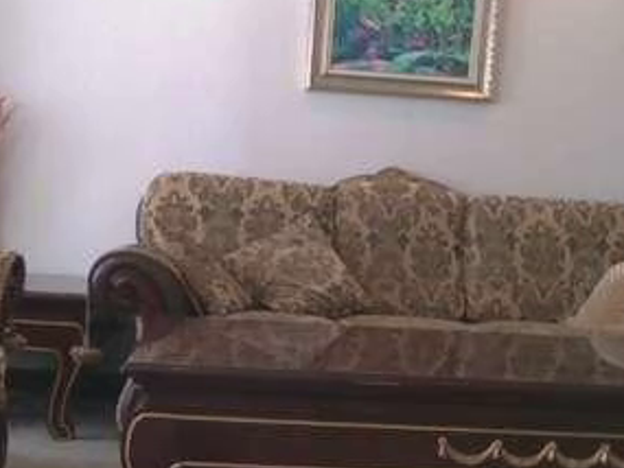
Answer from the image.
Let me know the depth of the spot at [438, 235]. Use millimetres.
about 3517 mm
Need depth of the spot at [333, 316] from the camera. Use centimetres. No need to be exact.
about 318 cm
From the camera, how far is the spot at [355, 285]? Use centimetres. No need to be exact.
about 331 cm
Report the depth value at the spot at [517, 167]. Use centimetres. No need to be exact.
about 386 cm
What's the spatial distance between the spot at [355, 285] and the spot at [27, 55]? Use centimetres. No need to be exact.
about 169 cm
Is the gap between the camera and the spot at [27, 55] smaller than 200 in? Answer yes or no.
yes
